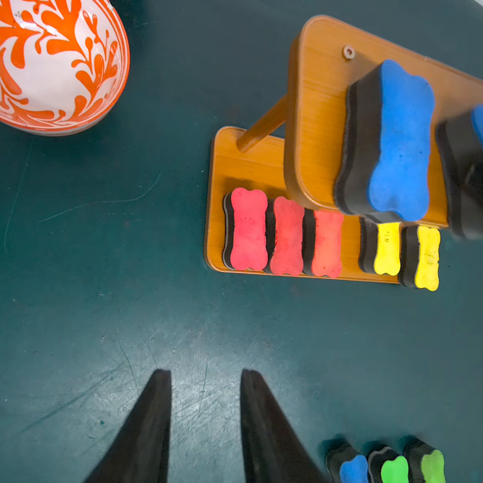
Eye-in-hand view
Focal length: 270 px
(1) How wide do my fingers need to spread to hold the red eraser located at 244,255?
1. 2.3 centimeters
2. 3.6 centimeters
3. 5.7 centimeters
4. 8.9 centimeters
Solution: 2
